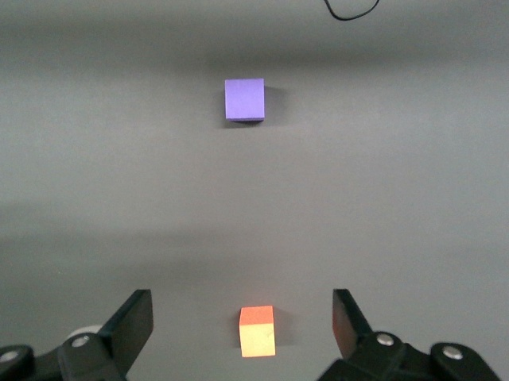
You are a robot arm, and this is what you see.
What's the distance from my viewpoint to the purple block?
The purple block sits about 488 mm away.
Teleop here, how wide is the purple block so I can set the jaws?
Around 61 mm across.
